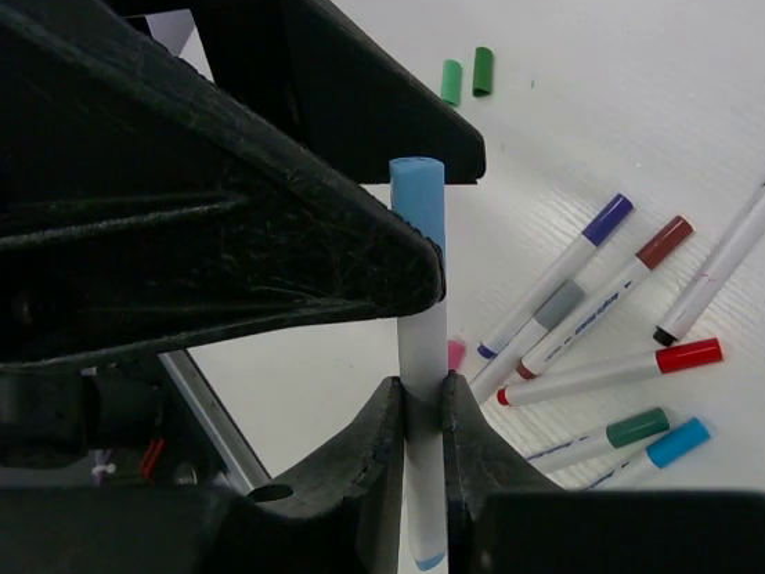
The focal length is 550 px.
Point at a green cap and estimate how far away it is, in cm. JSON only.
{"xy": [646, 423], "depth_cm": 27.7}
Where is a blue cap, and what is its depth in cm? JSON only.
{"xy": [693, 433], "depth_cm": 26.6}
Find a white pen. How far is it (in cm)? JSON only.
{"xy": [764, 208], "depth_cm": 26.3}
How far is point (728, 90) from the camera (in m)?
0.283
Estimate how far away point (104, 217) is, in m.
0.090
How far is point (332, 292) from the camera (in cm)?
9.7
